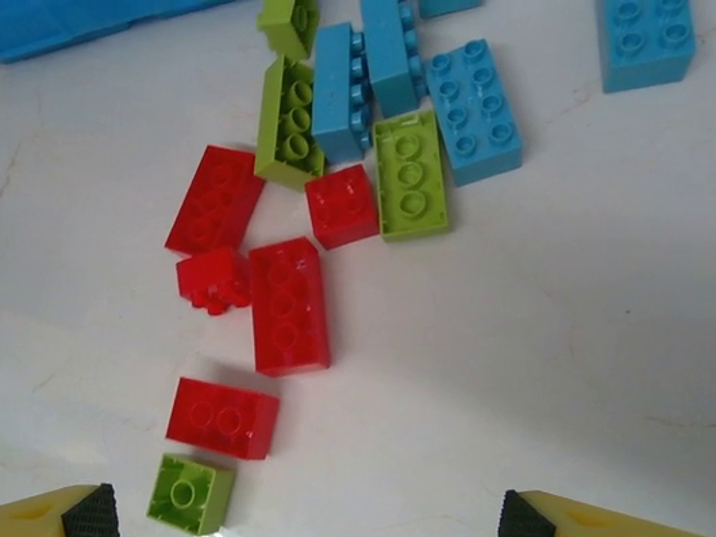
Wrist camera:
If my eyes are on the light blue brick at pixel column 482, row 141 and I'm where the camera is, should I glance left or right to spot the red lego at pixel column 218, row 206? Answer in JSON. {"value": "left"}
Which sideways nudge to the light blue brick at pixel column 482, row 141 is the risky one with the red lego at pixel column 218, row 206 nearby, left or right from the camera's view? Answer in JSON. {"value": "left"}
